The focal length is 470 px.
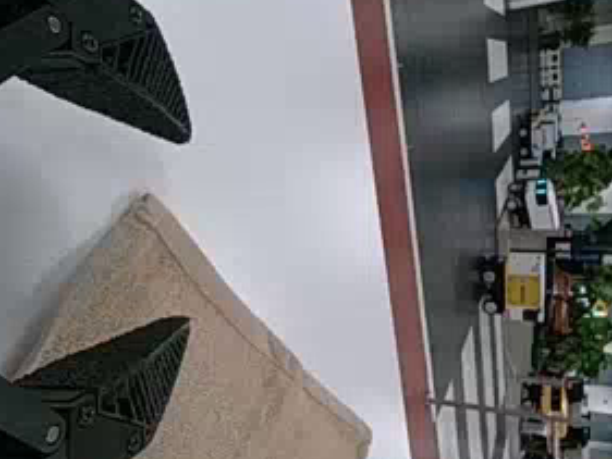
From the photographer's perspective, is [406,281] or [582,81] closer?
[406,281]

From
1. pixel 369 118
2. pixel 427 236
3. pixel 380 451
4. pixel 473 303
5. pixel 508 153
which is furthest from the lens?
pixel 508 153

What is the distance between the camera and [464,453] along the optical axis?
4458 mm

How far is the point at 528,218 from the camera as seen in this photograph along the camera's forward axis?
6.806 m

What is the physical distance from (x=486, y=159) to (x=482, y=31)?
5.118 feet

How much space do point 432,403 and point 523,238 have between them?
12.136 ft

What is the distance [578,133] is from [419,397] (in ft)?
43.441

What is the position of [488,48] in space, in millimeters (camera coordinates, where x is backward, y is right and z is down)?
(-5890, 2389, -2366)

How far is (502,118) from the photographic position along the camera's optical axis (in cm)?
676.7

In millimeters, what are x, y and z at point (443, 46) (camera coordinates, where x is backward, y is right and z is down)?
(-3917, 1179, -1571)

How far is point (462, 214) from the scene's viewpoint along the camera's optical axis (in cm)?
454.6

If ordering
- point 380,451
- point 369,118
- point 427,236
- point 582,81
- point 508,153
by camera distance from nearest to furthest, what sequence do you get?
point 380,451, point 369,118, point 427,236, point 508,153, point 582,81

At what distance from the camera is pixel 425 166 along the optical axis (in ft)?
11.487

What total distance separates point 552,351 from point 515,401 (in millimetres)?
3193

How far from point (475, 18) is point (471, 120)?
127.3cm

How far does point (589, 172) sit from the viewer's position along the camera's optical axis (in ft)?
26.208

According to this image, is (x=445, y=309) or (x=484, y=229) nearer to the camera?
(x=445, y=309)

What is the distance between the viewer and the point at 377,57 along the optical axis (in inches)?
105.59

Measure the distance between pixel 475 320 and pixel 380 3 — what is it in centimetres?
358.8

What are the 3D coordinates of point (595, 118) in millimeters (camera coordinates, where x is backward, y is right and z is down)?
(-13152, 8696, -3351)

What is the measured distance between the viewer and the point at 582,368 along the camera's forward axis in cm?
928.9

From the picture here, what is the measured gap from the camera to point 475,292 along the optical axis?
504.5 centimetres

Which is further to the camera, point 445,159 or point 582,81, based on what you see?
point 582,81
